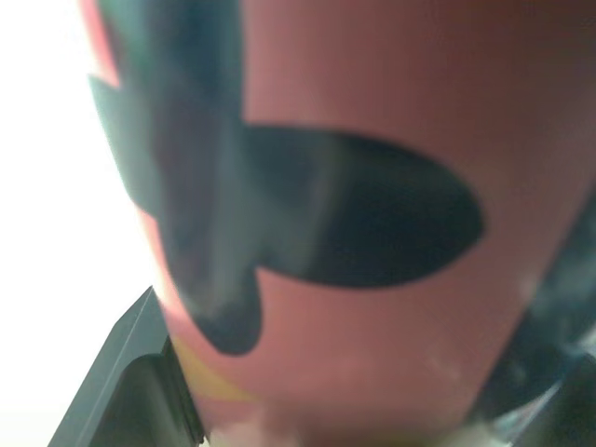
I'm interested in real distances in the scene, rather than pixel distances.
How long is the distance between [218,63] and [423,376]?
76 mm

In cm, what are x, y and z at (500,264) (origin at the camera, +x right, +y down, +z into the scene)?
(3.5, 0.8, 6.3)

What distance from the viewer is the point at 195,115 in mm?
57

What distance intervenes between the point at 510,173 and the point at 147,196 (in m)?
0.06

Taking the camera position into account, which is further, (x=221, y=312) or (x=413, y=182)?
(x=221, y=312)

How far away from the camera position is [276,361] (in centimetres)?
8.4

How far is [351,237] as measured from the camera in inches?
2.39

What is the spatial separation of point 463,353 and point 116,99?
0.275 feet

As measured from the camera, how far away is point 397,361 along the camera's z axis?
3.05 inches

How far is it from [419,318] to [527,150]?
0.115 feet

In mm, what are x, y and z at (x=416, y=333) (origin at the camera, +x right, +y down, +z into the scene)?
(23, 23, 72)

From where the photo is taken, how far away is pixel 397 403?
0.290ft

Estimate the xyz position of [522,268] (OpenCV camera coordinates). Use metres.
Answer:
(0.040, 0.009, 0.064)

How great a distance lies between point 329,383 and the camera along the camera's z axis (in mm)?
85

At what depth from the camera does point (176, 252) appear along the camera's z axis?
0.254 ft

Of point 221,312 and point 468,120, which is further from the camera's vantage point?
point 221,312

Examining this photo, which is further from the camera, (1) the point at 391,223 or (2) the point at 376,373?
(2) the point at 376,373

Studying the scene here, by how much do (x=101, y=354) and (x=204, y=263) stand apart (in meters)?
0.03

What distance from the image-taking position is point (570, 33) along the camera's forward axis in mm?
43

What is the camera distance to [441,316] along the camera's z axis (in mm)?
69
